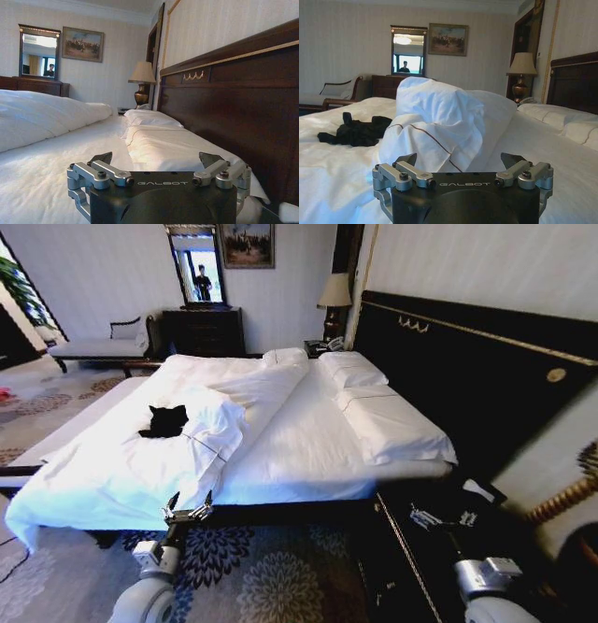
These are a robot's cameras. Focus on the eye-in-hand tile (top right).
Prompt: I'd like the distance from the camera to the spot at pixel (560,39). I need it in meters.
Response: ~2.16 meters

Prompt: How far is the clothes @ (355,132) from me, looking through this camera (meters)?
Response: ~0.74 meters

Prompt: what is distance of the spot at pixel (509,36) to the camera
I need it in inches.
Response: ~149 inches

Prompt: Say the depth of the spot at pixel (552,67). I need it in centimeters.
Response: ~215 centimeters

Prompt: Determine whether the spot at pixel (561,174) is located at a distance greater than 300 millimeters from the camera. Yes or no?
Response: yes

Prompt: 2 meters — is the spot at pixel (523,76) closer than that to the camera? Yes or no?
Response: no

